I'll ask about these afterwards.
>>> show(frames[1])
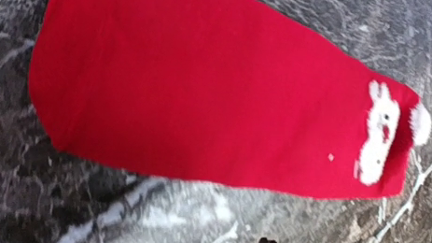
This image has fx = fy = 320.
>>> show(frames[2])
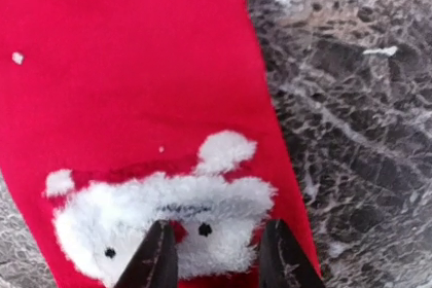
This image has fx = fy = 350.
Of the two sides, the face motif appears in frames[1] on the right.
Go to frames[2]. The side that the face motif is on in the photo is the left.
